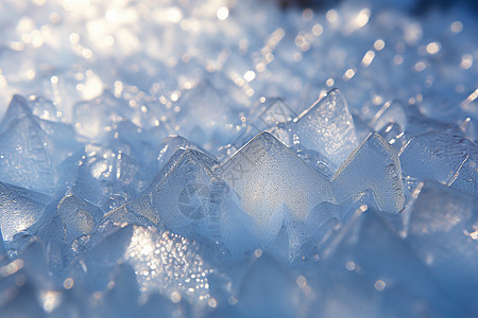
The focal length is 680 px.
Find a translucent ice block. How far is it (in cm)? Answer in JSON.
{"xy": [274, 180], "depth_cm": 14.7}
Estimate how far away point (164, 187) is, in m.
0.147
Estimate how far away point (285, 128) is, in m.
0.174
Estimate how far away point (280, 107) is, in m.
0.182
